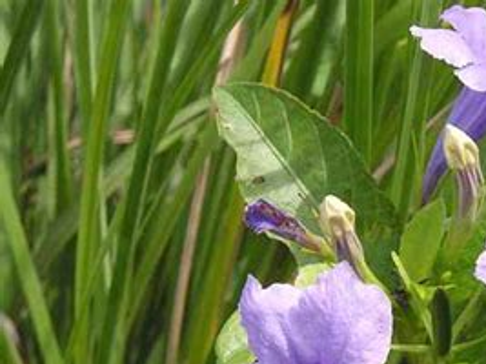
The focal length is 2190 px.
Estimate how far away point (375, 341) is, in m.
0.366
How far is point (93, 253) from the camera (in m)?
0.481
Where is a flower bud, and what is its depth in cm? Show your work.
Location: (465, 170)
Edge pixels: (454, 126), (472, 221)
Span in pixels = √((472 − 454)² + (221 − 126)²) = 97 px
True span ≈ 1.7 cm
Distance = focal length × true span ÷ span in pixels = 2190 × 1.7 ÷ 97 = 38.4 cm
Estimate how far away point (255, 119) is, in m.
0.422
